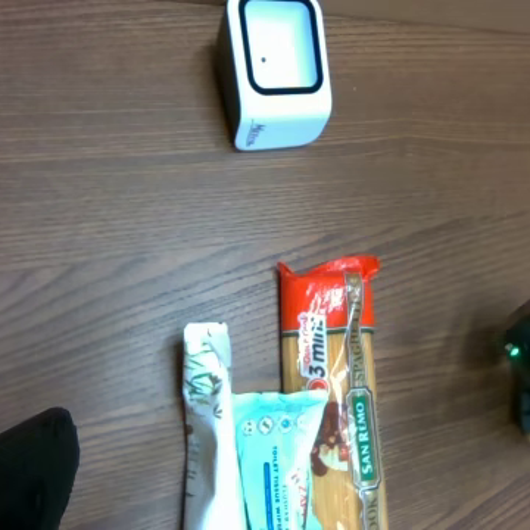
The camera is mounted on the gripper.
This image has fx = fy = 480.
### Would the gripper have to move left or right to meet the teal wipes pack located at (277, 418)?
left

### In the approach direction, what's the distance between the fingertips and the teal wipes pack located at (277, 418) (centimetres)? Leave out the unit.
21.4

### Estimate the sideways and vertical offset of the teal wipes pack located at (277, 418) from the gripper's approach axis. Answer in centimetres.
left: 3.3, down: 20.1

